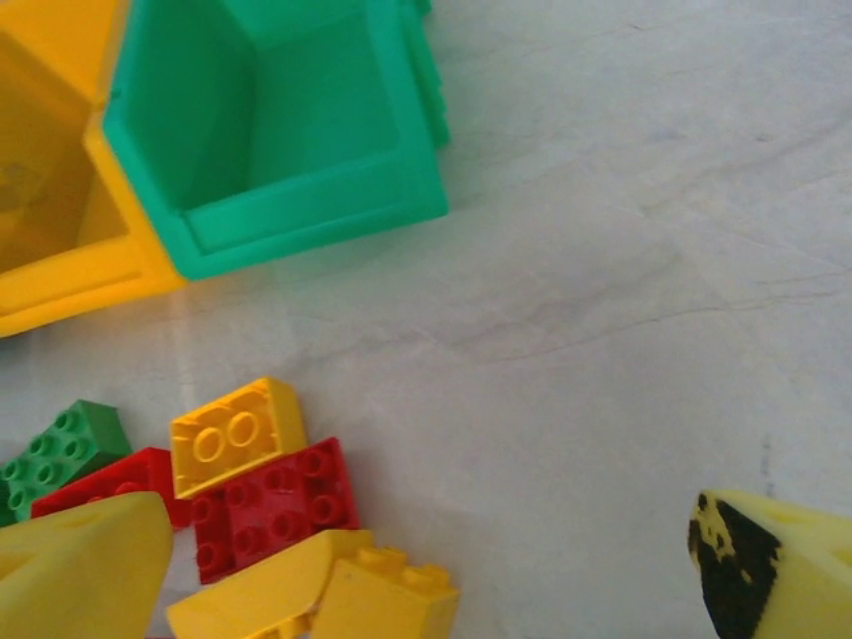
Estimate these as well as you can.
### Which direction would be a mistaken instruction for sliding from the green brick seen at (84, 439) over to the red lego brick seen at (268, 509) in this image, right or left?
Left

### To push the red lego brick seen at (268, 509) away from the green brick seen at (84, 439), should I put my hand on the right or left side of the red lego brick seen at (268, 509), as seen from the camera?
Left

